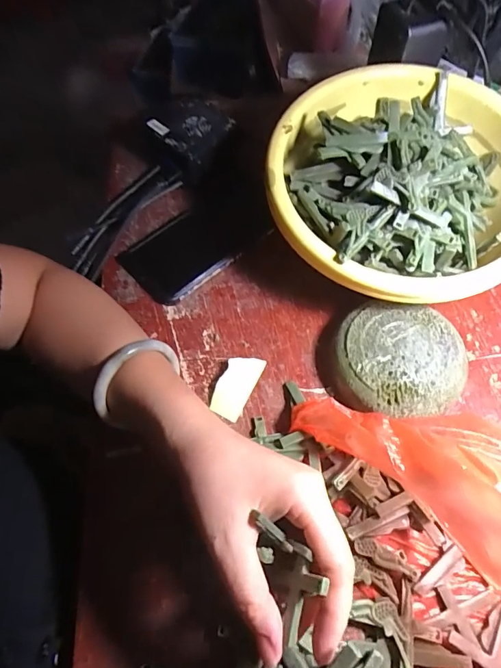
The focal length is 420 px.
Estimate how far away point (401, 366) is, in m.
0.33
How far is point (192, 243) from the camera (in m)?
0.42
